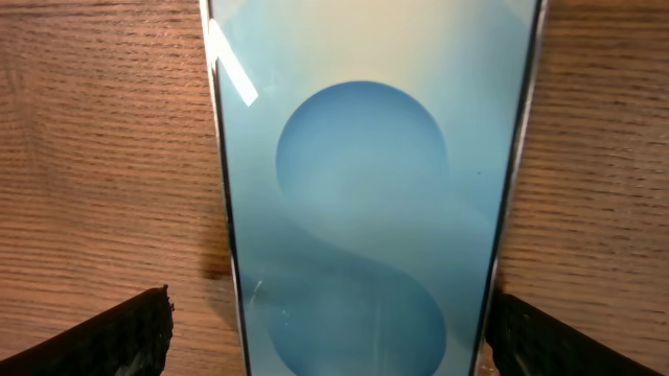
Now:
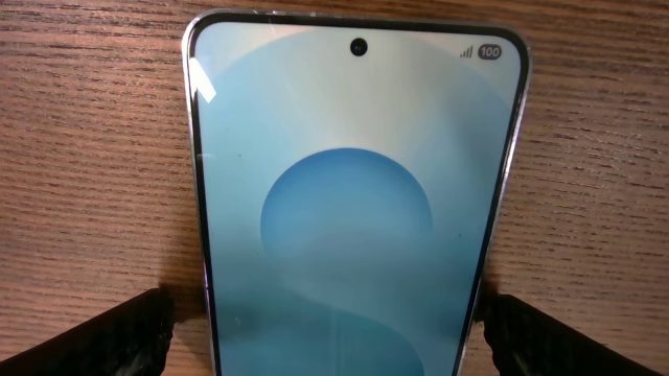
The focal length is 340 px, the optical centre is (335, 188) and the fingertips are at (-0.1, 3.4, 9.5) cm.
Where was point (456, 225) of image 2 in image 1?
[474, 162]
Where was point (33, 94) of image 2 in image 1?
[81, 50]
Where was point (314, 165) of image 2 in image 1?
[327, 101]
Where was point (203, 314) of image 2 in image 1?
[230, 269]
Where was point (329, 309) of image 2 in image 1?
[344, 255]
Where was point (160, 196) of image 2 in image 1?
[188, 144]
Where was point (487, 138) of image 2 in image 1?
[505, 62]
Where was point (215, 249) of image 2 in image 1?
[237, 193]
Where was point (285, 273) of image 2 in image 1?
[302, 215]
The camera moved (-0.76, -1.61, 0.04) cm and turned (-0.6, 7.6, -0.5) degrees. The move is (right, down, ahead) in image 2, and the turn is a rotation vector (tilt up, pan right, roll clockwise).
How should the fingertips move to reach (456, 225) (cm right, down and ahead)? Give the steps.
In image 1: (474, 162)
Lens distortion: small
With the camera's turn undone = (474, 162) rotated by (0.6, -7.6, 0.5) degrees = (424, 161)
Shift in y = 161 − 225 = -64 px
Pixels from centre = 161 − 188 = -27 px
Depth = (focal length × move down − pixels from centre × move ahead) / shift = (340 × (-1.61) − (-27) × 0.04) / (-64) = (-547.4 − (-1.08)) / (-64) = -546.32 / (-64) = 8.5 cm
Right of the camera = (x − centre x) × depth / focal length = (456 − 335) × 8.5 / 340 = 3.0 cm
Down from the camera = (y − centre y) × depth / focal length = (225 − 188) × 8.5 / 340 = 0.9 cm
Offset = (right, down, depth) − fingertips = (3.0, 0.9, 8.5) − (-0.1, 3.4, 9.5) = (3.1, -2.5, -1.0) cm
Is that point where the fingertips would close? no
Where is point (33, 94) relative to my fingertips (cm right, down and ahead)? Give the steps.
In image 1: (81, 50)
Lens distortion: small
With the camera's turn undone = (81, 50) rotated by (0.6, -7.6, 0.5) degrees = (2, 26)
Shift in y = 26 − 94 = -68 px
Pixels from centre = 26 − 188 = -162 px
Depth = (focal length × move down − pixels from centre × move ahead) / shift = (340 × (-1.61) − (-162) × 0.04) / (-68) = (-547.4 − (-6.48)) / (-68) = -540.92 / (-68) = 8.0 cm
Right of the camera = (x − centre x) × depth / focal length = (33 − 335) × 8.0 / 340 = -7.1 cm
Down from the camera = (y − centre y) × depth / focal length = (94 − 188) × 8.0 / 340 = -2.2 cm
Offset = (right, down, depth) − fingertips = (-7.1, -2.2, 8.0) − (-0.1, 3.4, 9.5) = (-7.0, -5.6, -1.5) cm
Is that point where the fingertips would close? no
